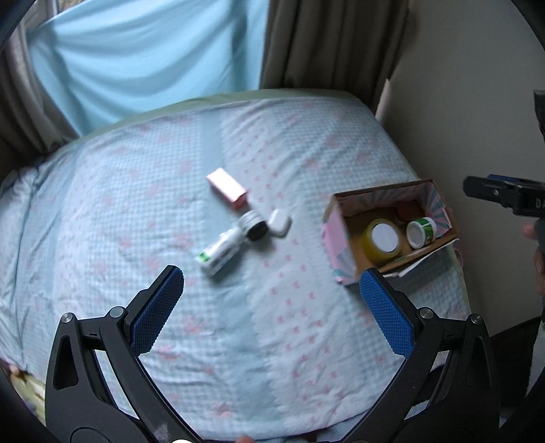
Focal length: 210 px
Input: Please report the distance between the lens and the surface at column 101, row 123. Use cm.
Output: 77.9
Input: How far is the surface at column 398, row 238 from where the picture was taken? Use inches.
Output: 16.9
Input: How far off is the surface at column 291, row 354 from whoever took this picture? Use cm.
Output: 35.3
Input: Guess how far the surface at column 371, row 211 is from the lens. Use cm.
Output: 51.0
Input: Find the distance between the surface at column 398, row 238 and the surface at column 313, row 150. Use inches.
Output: 14.1
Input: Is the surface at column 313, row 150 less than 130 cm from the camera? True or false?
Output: True.
